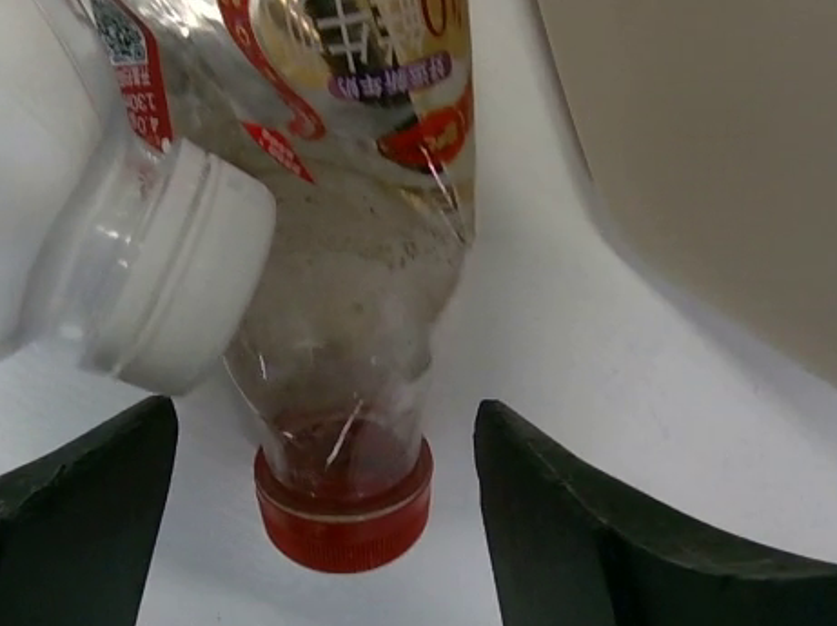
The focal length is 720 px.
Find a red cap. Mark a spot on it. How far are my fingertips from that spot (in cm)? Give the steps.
Where the fingertips would meet: pixel (322, 413), depth ≈ 14.9 cm
Red cap: pixel (356, 536), depth ≈ 14.9 cm
Forward = object depth − fingertip depth = 14.9 − 14.9 = 0.0 cm
Right of the fingertips ≈ 0.7 cm
Down from the fingertips ≈ 2.6 cm
Straight-line distance = √(forward² + right² + down²) = √(0.0² + 0.7² + 2.6²) = 2.7 cm
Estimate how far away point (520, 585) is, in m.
0.107
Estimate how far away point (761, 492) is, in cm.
22.2
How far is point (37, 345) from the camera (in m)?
0.155
